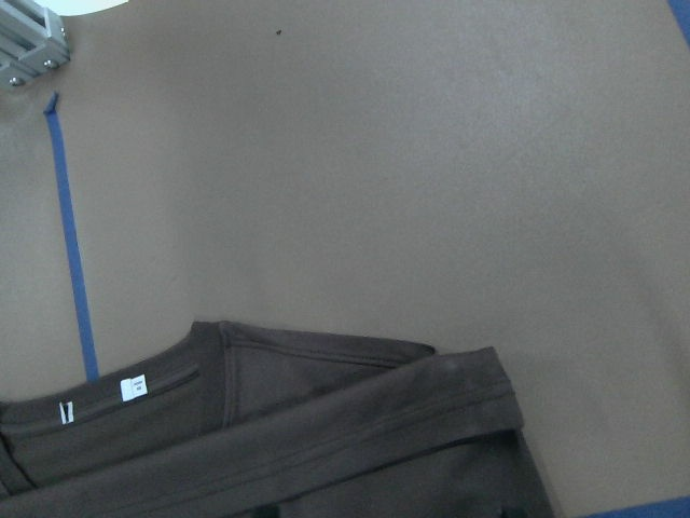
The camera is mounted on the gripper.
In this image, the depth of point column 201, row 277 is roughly 0.318 metres.
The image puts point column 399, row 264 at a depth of 0.283 metres.
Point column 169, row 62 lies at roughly 0.349 metres from the camera.
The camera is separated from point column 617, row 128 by 0.261 metres.
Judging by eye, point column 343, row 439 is 0.273 metres from the camera.
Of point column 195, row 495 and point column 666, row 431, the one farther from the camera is point column 195, row 495.
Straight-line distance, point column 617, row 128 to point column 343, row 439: 0.221 metres.
